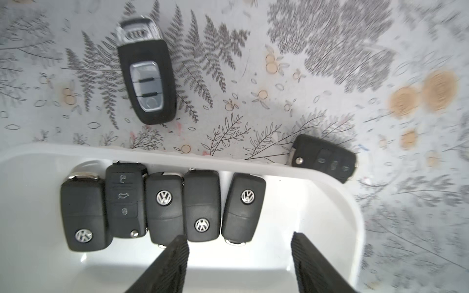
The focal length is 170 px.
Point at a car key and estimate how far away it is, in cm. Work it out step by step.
Position in the image: (243, 207)
Edges: (224, 204), (260, 213)
Size in the image = sqrt((260 - 224)**2 + (213 - 204)**2) = 37 px
Physical size ~ 3.4 cm
Distance from the camera = focal length * physical size / size in the image = 170 * 3.4 / 37 = 15.6 cm
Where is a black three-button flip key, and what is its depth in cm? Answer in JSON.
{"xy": [323, 158], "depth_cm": 15.2}
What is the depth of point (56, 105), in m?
0.14
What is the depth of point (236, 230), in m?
0.15
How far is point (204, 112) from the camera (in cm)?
15.4
